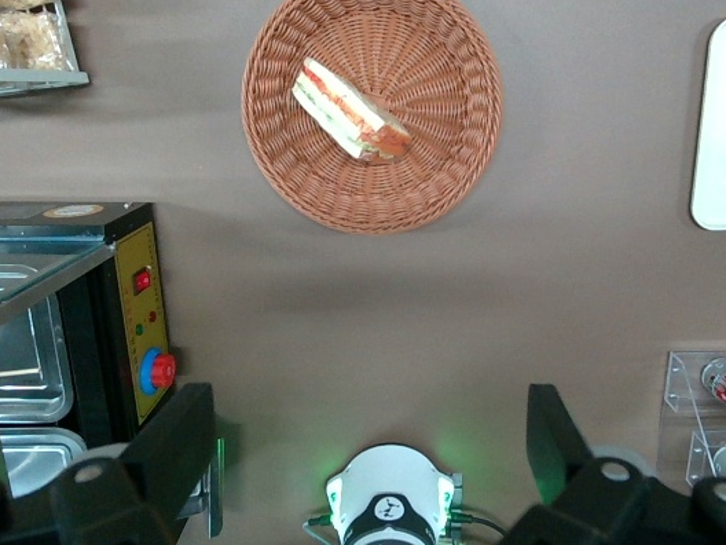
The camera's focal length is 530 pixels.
lateral delta fingertips to the sandwich
(Unit: centimeters) A rough figure will do. Format: JSON Use signs: + is right.
=> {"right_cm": -5}
From the camera's perspective on the wrist, up or down to point at the sandwich? Format: JSON
=> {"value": "up"}
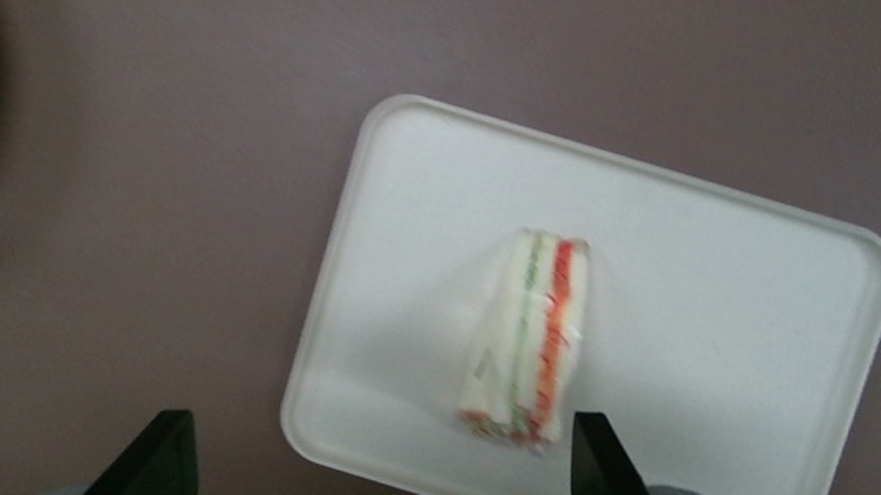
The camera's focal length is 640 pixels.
lateral delta fingertips to the tray at (x=730, y=287)
(Unit: centimeters) A rough figure will do. Format: JSON Count right as positive.
=> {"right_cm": 22}
